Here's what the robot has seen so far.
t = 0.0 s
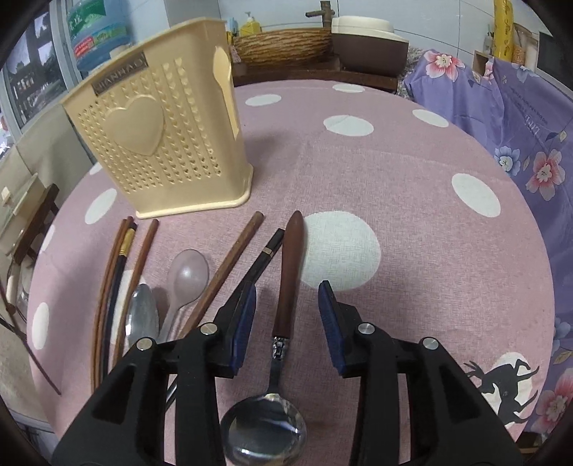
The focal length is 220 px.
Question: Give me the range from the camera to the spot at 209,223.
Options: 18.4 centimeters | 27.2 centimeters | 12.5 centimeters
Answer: 18.4 centimeters

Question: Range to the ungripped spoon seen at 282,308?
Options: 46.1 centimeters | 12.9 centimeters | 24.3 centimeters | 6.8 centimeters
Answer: 12.9 centimeters

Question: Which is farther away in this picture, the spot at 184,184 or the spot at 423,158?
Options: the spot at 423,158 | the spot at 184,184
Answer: the spot at 423,158

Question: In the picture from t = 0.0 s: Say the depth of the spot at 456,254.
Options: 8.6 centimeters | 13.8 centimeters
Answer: 13.8 centimeters

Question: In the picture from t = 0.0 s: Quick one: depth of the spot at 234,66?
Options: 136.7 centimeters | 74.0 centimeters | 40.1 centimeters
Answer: 74.0 centimeters

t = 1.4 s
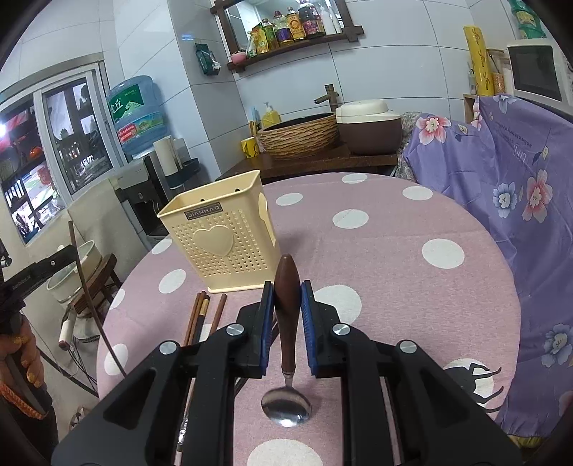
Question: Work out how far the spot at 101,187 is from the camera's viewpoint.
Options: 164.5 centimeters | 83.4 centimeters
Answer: 83.4 centimeters

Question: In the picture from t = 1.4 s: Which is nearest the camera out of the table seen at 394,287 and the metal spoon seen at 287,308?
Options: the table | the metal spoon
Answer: the metal spoon

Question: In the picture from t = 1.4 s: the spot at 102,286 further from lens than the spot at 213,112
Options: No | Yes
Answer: No

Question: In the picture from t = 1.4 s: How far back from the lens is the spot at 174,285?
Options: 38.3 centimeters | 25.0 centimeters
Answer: 38.3 centimeters

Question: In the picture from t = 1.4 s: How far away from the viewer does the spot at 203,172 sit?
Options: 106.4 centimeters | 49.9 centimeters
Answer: 106.4 centimeters

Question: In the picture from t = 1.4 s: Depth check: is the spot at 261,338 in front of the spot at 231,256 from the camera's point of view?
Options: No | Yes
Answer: Yes

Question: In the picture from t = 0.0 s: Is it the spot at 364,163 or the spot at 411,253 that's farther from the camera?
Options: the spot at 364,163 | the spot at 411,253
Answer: the spot at 364,163

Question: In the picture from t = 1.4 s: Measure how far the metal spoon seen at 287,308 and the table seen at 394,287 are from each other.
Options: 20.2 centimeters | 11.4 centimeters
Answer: 20.2 centimeters

